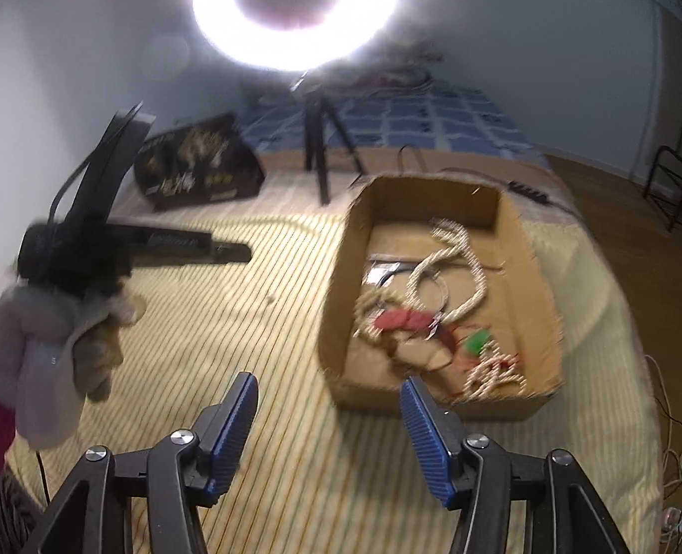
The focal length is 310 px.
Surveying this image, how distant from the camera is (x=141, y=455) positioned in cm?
6.4

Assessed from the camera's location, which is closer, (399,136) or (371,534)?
(371,534)

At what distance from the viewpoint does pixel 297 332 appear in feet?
0.91

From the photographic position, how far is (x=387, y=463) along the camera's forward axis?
0.611ft

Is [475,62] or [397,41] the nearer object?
[397,41]

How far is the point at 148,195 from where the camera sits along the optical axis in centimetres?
47.7

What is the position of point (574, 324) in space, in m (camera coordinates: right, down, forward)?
(0.237, 0.043, 0.242)

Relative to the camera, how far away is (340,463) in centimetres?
19.0

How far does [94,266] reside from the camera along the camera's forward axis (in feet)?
0.44

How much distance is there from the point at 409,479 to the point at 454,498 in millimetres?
142

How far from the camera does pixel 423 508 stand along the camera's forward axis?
159mm

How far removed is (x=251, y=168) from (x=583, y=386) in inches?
20.66

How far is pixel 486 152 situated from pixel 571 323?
1.561 feet

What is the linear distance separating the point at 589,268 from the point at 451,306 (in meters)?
0.21

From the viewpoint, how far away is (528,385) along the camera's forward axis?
0.20 metres

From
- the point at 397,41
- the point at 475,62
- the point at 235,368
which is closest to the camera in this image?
the point at 235,368

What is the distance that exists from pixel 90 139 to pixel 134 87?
7.98 inches

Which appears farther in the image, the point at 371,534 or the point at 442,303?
the point at 442,303

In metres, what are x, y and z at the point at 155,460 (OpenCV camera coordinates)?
(-0.048, 0.047, 0.058)

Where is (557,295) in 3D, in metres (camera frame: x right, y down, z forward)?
(0.231, 0.016, 0.269)

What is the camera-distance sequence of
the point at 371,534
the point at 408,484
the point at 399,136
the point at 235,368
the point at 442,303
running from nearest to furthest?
the point at 371,534
the point at 408,484
the point at 235,368
the point at 442,303
the point at 399,136

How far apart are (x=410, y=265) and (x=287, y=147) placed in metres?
0.48

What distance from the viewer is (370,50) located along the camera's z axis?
86.9 cm
